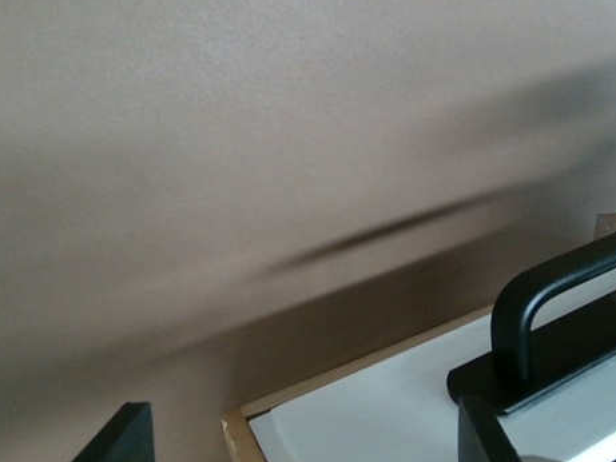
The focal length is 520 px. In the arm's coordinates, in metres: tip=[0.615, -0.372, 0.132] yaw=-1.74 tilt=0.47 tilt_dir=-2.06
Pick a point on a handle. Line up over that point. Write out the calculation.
Handle: at (560, 274)
Spot straight below the gripper: (214, 277)
Gap right in the picture ~ 0.121 m
Gap up in the picture ~ 0.021 m
Picture right, in the arm's axes = (cos(yaw), sin(yaw)) = (cos(-1.74), sin(-1.74)) = (-0.168, -0.986)
Picture up, in the arm's axes = (-sin(yaw), cos(yaw)) = (0.986, -0.168)
Move = gap right * picture right + gap up * picture up = 0.121 * (-0.168, -0.986) + 0.021 * (0.986, -0.168) = (0.000, -0.123) m
Target = tip + move = (0.615, -0.372) + (0.000, -0.123) = (0.615, -0.495) m
Distance to move = sqrt(0.000**2 + (-0.123)**2) = 0.123 m
Lined up to begin with (within 0.02 m)? 0.123 >= 0.02, so no
